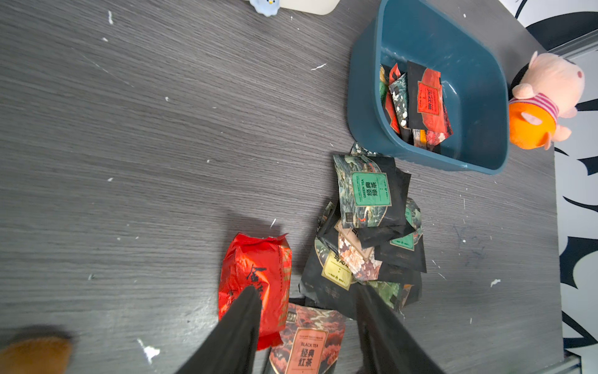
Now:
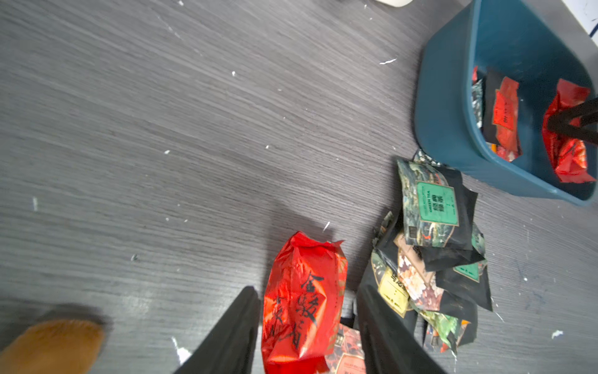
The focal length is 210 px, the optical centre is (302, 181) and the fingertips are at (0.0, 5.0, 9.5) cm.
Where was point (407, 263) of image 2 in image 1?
[347, 244]
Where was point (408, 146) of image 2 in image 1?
[345, 141]
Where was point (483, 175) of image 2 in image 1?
[410, 158]
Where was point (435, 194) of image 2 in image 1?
[369, 181]
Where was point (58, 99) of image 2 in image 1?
out of view
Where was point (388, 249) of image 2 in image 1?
[329, 235]
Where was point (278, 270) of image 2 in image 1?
[226, 268]
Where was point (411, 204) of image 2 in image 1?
[347, 193]
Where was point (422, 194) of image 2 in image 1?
[357, 183]
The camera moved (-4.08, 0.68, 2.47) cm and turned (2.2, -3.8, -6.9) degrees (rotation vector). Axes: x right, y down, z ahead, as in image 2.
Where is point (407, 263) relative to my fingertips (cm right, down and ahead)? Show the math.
In image 1: (347, 244)
Lens distortion: small
Corrected for the turn = (347, 244) rotated by (-2.2, 3.8, 6.9) degrees = (354, 260)
Parallax in x = 354 − 407 = -53 px
Pixels from centre = 354 − 302 = 52 px
Depth = (focal length × move right − pixels from centre × move ahead) ÷ parallax = (210 × (-4.08) − 52 × 2.47) ÷ (-53) = (-856.8 − 128.44) ÷ (-53) = -985.24 ÷ (-53) = 18.6 cm
Right of the camera ≈ 9.3 cm
Down from the camera ≈ 6.8 cm
From the fingertips = (right, down, depth) − fingertips = (9.3, 6.8, 18.6) − (0.0, 5.0, 9.5) = (9.3, 1.8, 9.1) cm
Between the fingers? no
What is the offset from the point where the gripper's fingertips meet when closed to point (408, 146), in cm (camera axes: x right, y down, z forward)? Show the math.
In image 1: (345, 141)
Lens distortion: small
Corrected for the turn = (345, 141) rotated by (-2.2, 3.8, 6.9) degrees = (363, 155)
Parallax in x = 363 − 408 = -45 px
Pixels from centre = 363 − 302 = 61 px
Depth = (focal length × move right − pixels from centre × move ahead) ÷ parallax = (210 × (-4.08) − 61 × 2.47) ÷ (-45) = (-856.8 − 150.67) ÷ (-45) = -1007.47 ÷ (-45) = 22.4 cm
Right of the camera ≈ 11.3 cm
Down from the camera ≈ -3.5 cm
From the fingertips = (right, down, depth) − fingertips = (11.3, -3.5, 22.4) − (0.0, 5.0, 9.5) = (11.3, -8.5, 12.9) cm
Between the fingers? no
